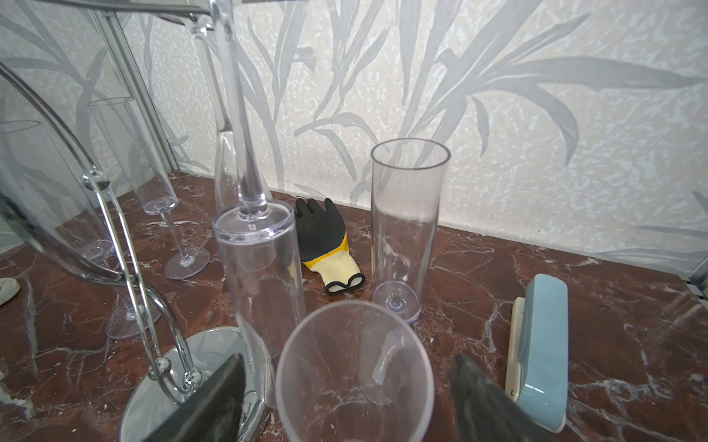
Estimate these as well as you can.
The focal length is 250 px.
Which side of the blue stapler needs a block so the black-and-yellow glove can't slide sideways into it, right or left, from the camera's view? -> Left
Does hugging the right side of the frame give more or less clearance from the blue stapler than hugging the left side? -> Less
